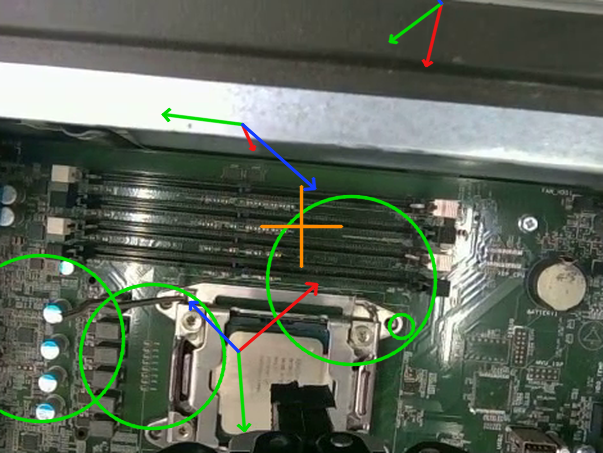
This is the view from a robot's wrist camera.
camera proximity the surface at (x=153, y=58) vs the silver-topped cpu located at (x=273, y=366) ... The surface at (x=153, y=58).
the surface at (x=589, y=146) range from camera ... 6.4 cm.
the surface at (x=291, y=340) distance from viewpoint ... 20.9 cm.
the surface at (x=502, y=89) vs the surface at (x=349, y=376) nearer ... The surface at (x=502, y=89).
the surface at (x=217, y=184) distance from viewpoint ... 21.0 cm.
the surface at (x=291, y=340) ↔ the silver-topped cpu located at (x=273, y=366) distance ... 1.3 cm.
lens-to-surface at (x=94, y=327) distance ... 21.2 cm.
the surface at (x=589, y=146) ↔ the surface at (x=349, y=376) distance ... 16.5 cm.
